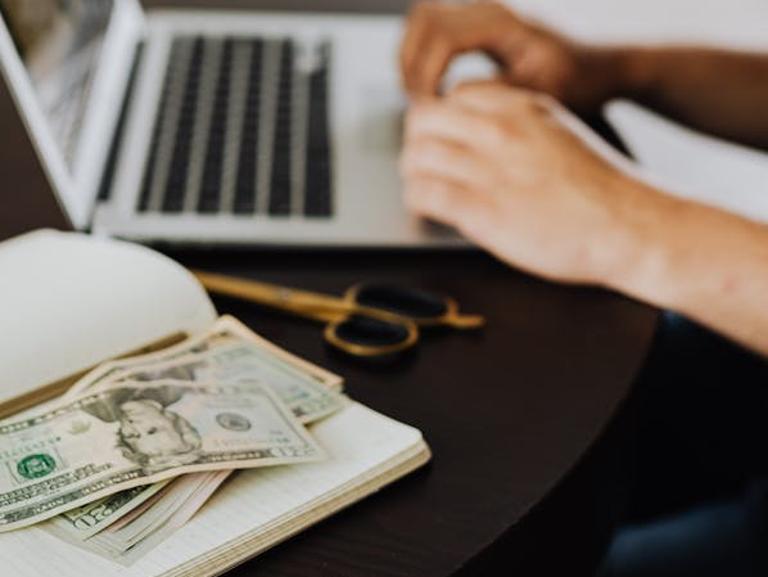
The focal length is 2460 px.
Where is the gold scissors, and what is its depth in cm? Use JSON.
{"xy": [353, 312], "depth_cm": 109.7}
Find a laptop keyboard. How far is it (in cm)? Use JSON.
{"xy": [242, 130], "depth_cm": 128.5}
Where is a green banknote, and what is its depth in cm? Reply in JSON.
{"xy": [108, 449], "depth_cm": 96.8}
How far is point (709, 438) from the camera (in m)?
1.402
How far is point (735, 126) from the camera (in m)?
1.399
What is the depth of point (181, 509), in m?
0.949
